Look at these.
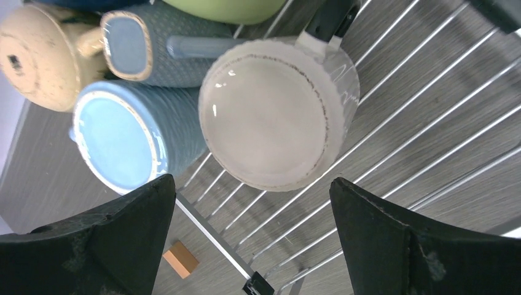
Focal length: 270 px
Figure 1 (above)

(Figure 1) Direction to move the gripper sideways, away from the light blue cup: right.
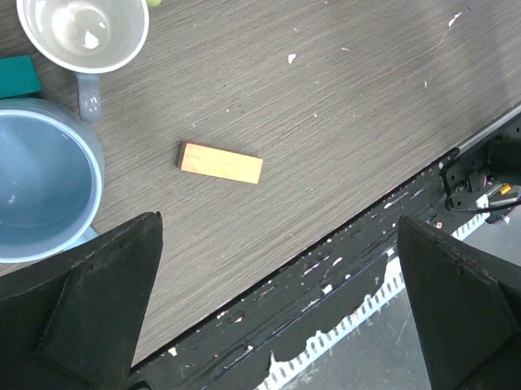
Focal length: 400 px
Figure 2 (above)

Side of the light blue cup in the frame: left.
